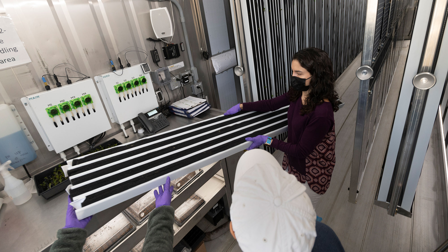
The z-distance from the camera to point (343, 173) is 1.8 metres.
In the real scene, the black propagation tray near (67, 181) and the purple nitrile glove near (73, 218) are separated by 0.3 metres, point to point.
By my estimate, the purple nitrile glove near (73, 218) is 0.9 metres from the camera.
Comparing how far the white baseball cap and the black electronic device near (153, 120) are from the camera, the nearer is the white baseball cap.
Checking point (124, 25) against point (33, 17), the one with less depth is point (33, 17).
